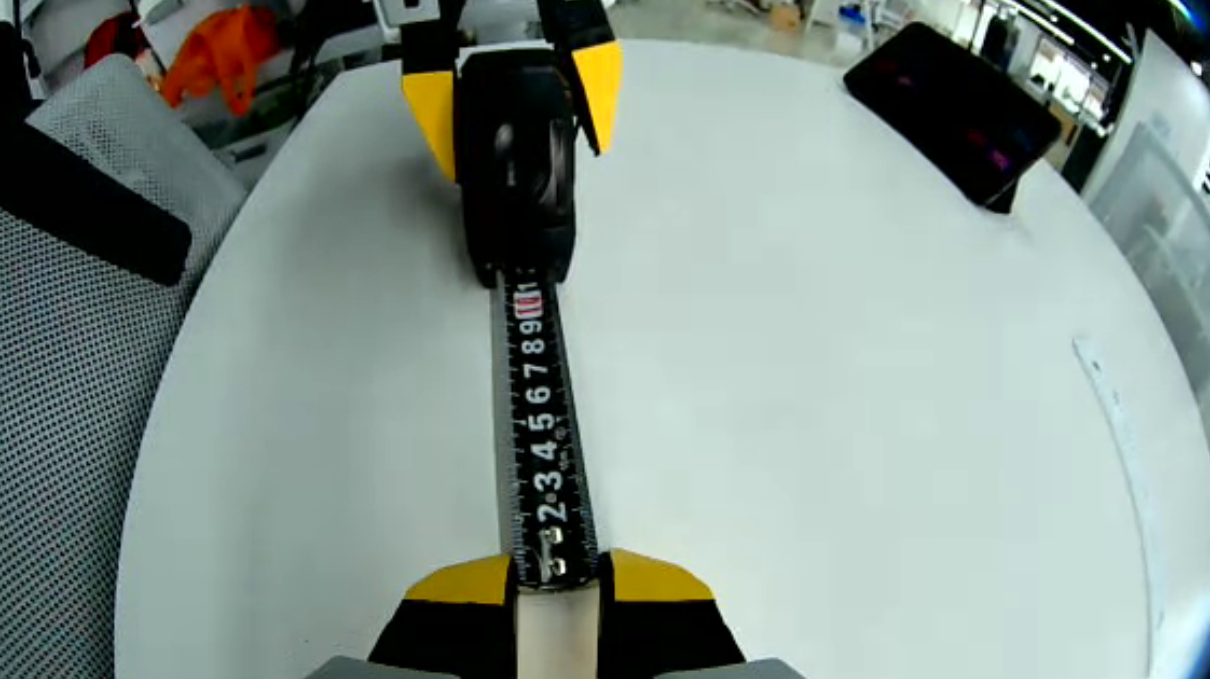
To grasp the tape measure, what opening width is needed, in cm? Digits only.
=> 2.4
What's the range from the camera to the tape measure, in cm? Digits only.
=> 14.2
